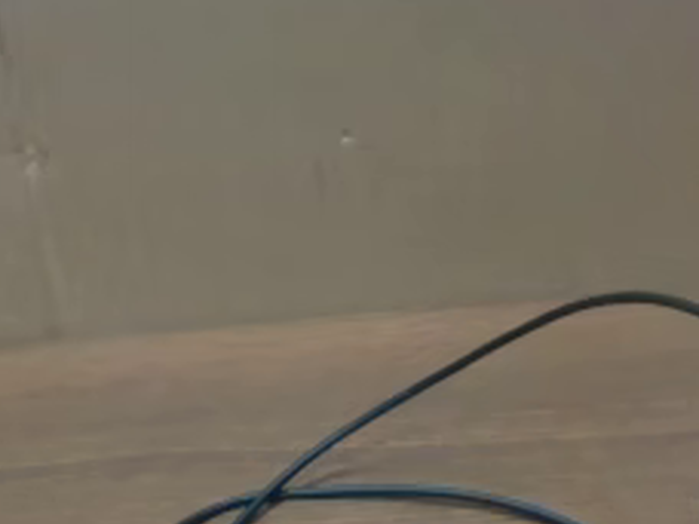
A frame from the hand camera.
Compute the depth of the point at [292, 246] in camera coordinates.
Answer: roughly 0.630 metres
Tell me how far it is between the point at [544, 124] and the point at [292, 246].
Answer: roughly 0.168 metres
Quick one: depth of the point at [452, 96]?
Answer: roughly 0.602 metres
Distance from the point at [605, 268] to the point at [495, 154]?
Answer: roughly 0.104 metres
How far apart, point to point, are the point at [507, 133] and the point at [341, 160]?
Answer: roughly 0.100 metres
